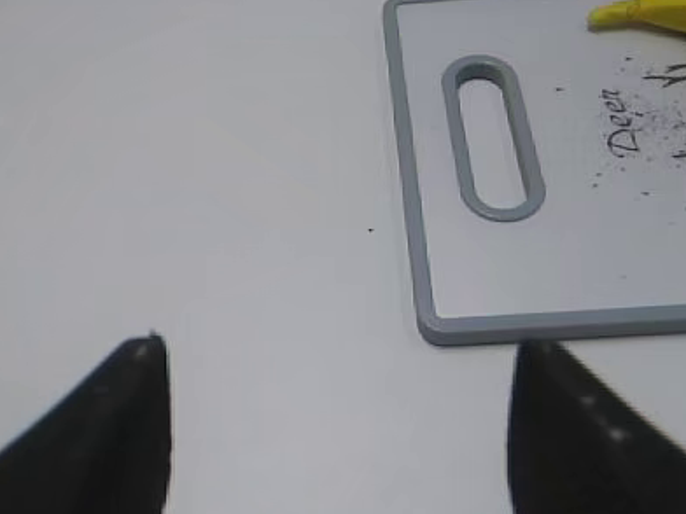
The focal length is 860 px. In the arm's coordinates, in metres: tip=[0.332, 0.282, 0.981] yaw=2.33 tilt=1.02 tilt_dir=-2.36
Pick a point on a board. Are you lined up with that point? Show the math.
Board: pixel (459, 306)
Where the gripper would land if it went straight down: below the picture
Error right in the picture ≈ 0.049 m
Error up in the picture ≈ 0.139 m
Picture right, in the arm's axes = (cos(yaw), sin(yaw)) = (cos(2.33), sin(2.33)) = (-0.688, 0.725)
Picture up, in the arm's axes = (-sin(yaw), cos(yaw)) = (-0.725, -0.688)
Move = error right × picture right + error up × picture up = 0.049 × (-0.688, 0.725) + 0.139 × (-0.725, -0.688) = (-0.134, -0.060) m
Goal = tip + move = (0.332, 0.282) + (-0.134, -0.060) = (0.198, 0.222) m
Distance to move = √((-0.134)² + (-0.060)²) = 0.147 m
Lined up (within 0.02 m)? 0.147 ≥ 0.02, so no
